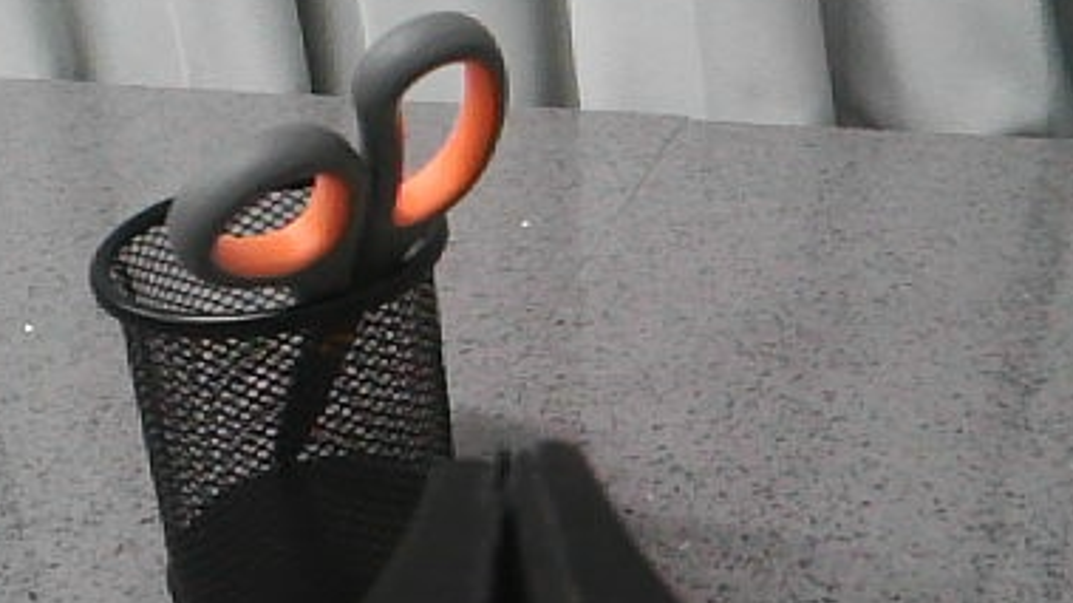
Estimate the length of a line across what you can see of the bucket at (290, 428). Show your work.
Physical span ≈ 7.7 cm
Edges: (143, 426), (449, 418)
Span in the image = √((449 - 143)² + (426 - 418)²) = 306 px
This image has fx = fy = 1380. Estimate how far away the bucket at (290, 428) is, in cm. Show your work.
Depth = focal length · physical span / span in the image = 1380 · 7.7 / 306 = 34.7 cm
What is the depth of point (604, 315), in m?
0.502
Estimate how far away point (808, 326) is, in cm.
48.2
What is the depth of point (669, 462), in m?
0.414
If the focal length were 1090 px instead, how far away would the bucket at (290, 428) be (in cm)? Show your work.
Depth = focal length · physical span / span in the image = 1090 · 7.7 / 306 = 27.4 cm
